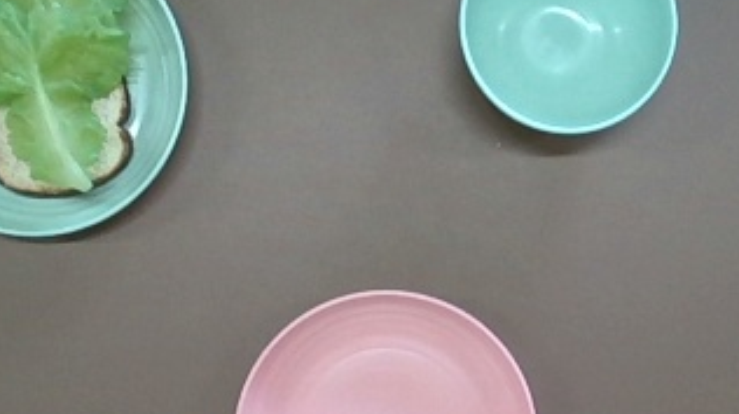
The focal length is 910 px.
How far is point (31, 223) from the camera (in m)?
0.593
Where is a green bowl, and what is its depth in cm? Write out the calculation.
Location: (569, 1)
Edge pixels: (461, 24), (677, 24)
Size in the image = 677 - 461 = 216 px
Real size ≈ 13.6 cm
Depth = focal length · real size / size in the image = 910 · 13.6 / 216 = 57.3 cm
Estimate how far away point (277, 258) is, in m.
0.613
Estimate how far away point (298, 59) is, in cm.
60.8
